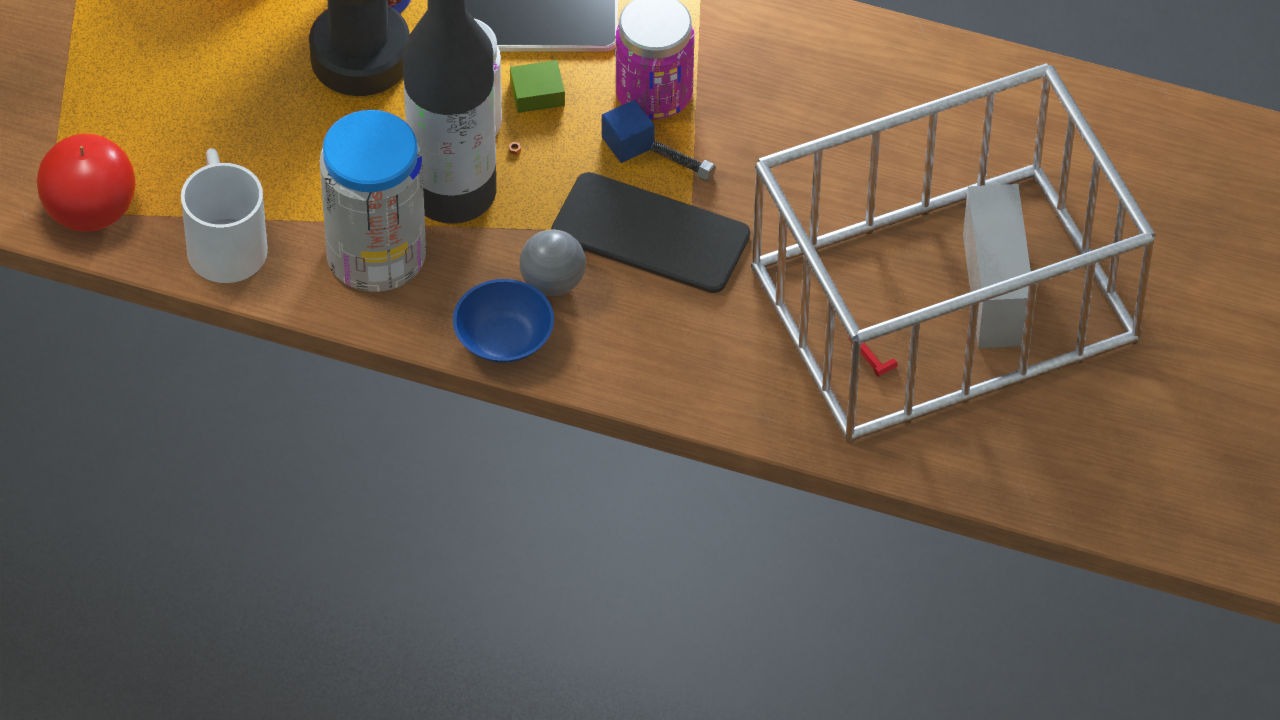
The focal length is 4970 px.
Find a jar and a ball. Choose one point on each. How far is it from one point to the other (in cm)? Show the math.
Jar: pixel (373, 201), depth: about 413.9 cm
Ball: pixel (552, 262), depth: about 420.4 cm
Gap in the image plane: about 15.6 cm
Depth gap = 420.4 - 413.9 = 6.5 cm
Straight-line distance = sqrt(gap in the image plane^2 + depth gap^2) = sqrt(15.6^2 + 6.5^2) = 16.9 cm
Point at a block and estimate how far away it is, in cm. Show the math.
Pixel: (537, 86)
Edge pixels: (512, 90), (562, 82)
Size in pixels = sqrt((562 - 512)^2 + (90 - 82)^2) = 51 px
Actual size: about 4.4 cm
Depth = focal length * actual size / size in pixels = 4970 * 4.4 / 51 = 428.8 cm
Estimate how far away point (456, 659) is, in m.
4.757
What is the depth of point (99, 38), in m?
4.409
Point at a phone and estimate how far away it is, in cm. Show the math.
Pixel: (652, 232)
Edge pixels: (564, 203), (737, 261)
Size in pixels = sqrt((737 - 564)^2 + (261 - 203)^2) = 182 px
Actual size: about 16.0 cm
Depth = focal length * actual size / size in pixels = 4970 * 16.0 / 182 = 436.9 cm
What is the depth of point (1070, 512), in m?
4.120
